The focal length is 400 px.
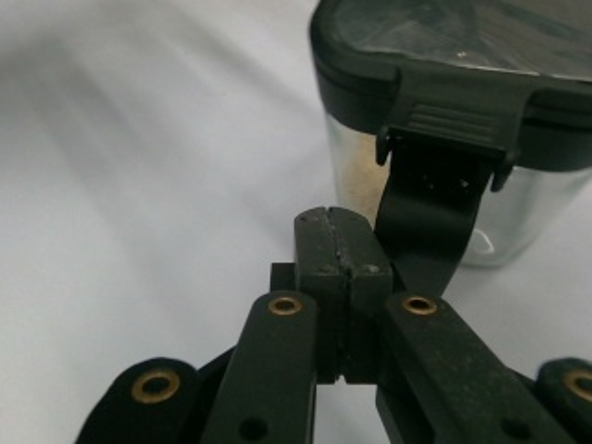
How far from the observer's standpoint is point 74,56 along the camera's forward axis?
0.806ft

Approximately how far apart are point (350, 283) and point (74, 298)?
143 millimetres

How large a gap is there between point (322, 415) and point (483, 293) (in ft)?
0.229

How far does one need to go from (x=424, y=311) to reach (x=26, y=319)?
17.3cm

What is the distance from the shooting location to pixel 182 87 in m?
0.217

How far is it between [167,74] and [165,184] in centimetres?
7.3

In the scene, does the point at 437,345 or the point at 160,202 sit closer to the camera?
the point at 437,345

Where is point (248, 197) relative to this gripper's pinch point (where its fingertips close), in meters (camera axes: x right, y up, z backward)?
(-0.029, 0.017, -0.065)

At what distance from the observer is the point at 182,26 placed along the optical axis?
0.240 meters

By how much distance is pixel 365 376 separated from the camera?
0.079 meters

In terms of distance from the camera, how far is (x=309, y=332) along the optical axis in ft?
0.209

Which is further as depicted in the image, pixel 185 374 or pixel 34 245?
pixel 34 245

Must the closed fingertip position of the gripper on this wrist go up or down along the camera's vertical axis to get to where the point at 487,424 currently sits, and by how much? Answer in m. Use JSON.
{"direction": "down", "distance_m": 0.017}

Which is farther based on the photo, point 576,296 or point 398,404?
point 576,296

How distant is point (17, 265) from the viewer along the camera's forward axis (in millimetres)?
184

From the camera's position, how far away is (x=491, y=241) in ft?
0.486

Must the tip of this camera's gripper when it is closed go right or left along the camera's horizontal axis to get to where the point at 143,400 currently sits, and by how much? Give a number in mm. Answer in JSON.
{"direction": "left", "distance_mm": 29}

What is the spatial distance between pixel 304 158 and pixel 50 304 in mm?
127

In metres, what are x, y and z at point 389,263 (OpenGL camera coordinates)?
(0.018, -0.008, -0.079)

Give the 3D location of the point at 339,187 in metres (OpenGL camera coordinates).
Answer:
(0.018, 0.014, -0.167)

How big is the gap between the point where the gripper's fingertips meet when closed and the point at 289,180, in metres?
0.071

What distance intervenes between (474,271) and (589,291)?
0.036m

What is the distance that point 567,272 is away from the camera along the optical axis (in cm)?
13.9

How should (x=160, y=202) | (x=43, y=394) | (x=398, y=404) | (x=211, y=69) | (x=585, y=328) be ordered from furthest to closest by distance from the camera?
1. (x=211, y=69)
2. (x=160, y=202)
3. (x=43, y=394)
4. (x=585, y=328)
5. (x=398, y=404)

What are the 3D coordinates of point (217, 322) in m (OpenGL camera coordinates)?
(-0.030, -0.039, -0.155)

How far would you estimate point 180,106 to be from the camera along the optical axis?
211 millimetres

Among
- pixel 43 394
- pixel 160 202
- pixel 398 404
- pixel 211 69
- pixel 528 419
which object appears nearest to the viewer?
pixel 528 419
